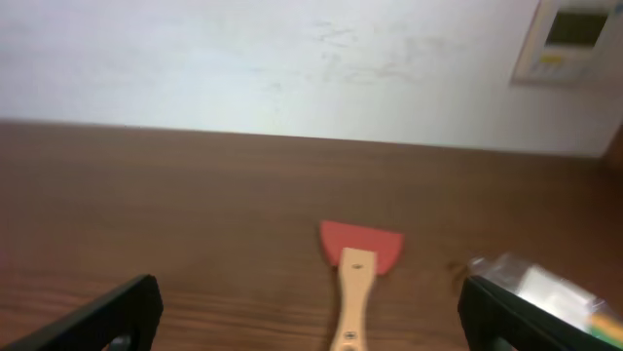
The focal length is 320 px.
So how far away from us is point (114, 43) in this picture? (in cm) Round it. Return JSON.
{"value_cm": 56}
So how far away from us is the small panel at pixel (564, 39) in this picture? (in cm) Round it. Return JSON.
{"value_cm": 52}
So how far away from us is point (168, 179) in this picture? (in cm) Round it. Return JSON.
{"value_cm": 47}
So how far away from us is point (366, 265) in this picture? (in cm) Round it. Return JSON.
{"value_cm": 32}
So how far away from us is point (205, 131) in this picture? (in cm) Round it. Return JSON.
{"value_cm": 64}
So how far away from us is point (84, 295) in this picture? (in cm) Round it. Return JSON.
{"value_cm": 29}
